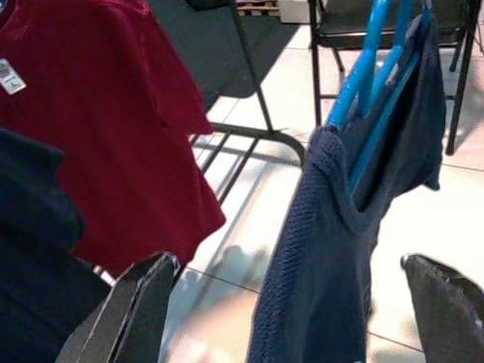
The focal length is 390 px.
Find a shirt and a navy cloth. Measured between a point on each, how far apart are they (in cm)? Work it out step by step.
Shirt: pixel (110, 96), depth ≈ 55.7 cm
Navy cloth: pixel (17, 293), depth ≈ 45.4 cm
Offset across the image ≈ 26.4 cm
Depth offset = 55.7 − 45.4 = 10.3 cm
Distance = √(offset across the image² + depth offset²) = √(26.4² + 10.3²) = 28.3 cm
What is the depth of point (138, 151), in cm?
62.1
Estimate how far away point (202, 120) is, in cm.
66.3
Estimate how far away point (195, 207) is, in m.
0.761
